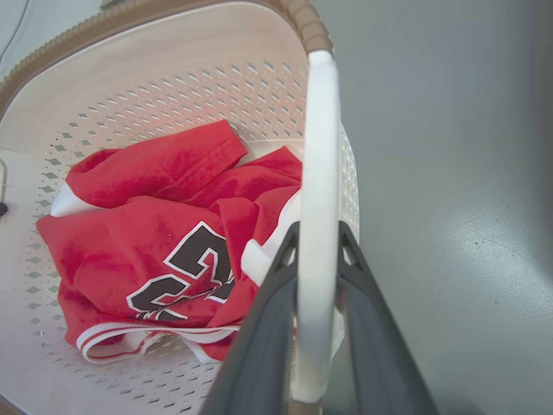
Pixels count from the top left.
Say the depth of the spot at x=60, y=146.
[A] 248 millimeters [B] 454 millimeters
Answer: [A] 248 millimeters
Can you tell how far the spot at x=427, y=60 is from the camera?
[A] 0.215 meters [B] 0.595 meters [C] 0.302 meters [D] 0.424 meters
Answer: [A] 0.215 meters
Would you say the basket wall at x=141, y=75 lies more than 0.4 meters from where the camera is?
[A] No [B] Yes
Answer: [A] No
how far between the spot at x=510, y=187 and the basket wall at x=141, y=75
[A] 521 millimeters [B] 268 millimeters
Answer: [B] 268 millimeters
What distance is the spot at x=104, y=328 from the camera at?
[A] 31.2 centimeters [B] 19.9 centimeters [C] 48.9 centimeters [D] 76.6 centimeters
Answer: [B] 19.9 centimeters
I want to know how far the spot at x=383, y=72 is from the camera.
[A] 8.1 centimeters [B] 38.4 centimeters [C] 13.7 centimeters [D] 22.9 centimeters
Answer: [D] 22.9 centimeters
